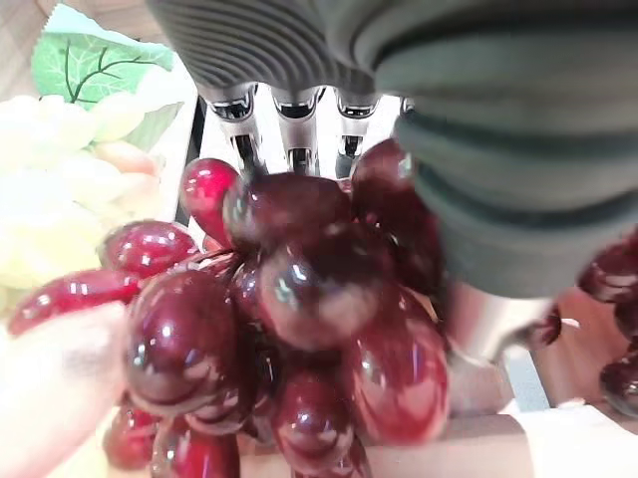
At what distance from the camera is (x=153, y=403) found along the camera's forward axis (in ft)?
0.218

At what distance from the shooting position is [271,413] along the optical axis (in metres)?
0.081

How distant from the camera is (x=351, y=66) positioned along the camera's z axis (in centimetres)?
6.6

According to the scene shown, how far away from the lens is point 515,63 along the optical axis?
0.041m

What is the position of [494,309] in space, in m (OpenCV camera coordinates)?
(0.040, 0.012, 0.073)

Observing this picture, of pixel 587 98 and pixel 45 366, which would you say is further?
pixel 45 366

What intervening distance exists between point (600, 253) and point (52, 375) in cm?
14.9

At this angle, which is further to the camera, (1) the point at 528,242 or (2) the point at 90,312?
(2) the point at 90,312

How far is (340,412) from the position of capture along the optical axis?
77 mm

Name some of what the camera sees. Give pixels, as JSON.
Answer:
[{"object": "red grapes", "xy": [300, 300]}]

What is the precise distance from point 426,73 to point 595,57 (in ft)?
0.071

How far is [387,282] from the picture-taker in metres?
0.078

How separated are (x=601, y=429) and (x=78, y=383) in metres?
0.152

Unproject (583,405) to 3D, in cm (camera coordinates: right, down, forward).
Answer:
(9.8, 5.6, 11.8)

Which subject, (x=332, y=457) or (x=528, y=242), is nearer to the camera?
(x=528, y=242)

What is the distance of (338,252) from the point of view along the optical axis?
75mm

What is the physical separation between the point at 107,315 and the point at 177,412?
0.031 meters

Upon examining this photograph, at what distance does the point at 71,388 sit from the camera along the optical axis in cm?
7.0
